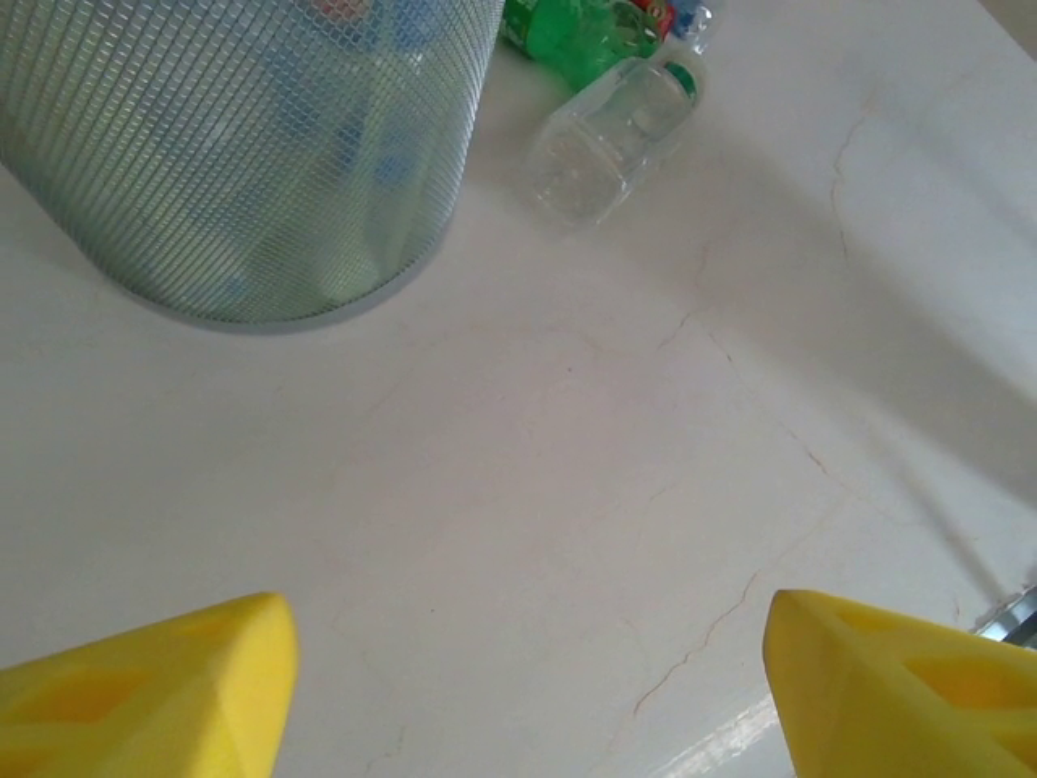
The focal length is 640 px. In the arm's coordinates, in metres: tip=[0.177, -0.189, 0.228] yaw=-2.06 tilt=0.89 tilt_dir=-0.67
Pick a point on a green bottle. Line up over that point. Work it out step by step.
Green bottle: pixel (577, 36)
Spot straight below the gripper: (431, 659)
Offset right in the picture ≈ 0.071 m
Offset up in the picture ≈ 0.358 m
Picture right, in the arm's axes = (cos(yaw), sin(yaw)) = (cos(-2.06), sin(-2.06)) = (-0.470, -0.883)
Picture up, in the arm's axes = (-sin(yaw), cos(yaw)) = (0.883, -0.470)
Move = offset right × picture right + offset up × picture up = 0.071 × (-0.470, -0.883) + 0.358 × (0.883, -0.470) = (0.283, -0.231) m
Goal = tip + move = (0.177, -0.189) + (0.283, -0.231) = (0.460, -0.420) m
Distance to move = √(0.283² + (-0.231)²) = 0.365 m
Already lined up (within 0.02 m)? 0.365 ≥ 0.02, so no
